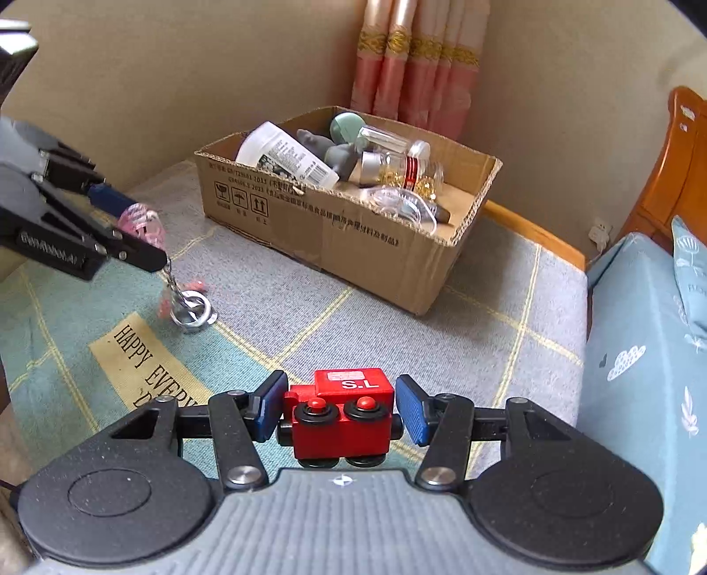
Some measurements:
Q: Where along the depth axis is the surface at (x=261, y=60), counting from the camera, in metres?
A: 0.440
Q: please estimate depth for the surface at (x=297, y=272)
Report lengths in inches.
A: 11.1
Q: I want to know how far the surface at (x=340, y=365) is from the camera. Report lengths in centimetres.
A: 22.9
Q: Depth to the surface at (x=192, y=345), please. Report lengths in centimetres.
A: 22.6
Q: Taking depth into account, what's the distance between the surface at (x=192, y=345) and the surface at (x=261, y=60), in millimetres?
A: 497
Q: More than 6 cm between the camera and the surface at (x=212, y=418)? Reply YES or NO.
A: YES
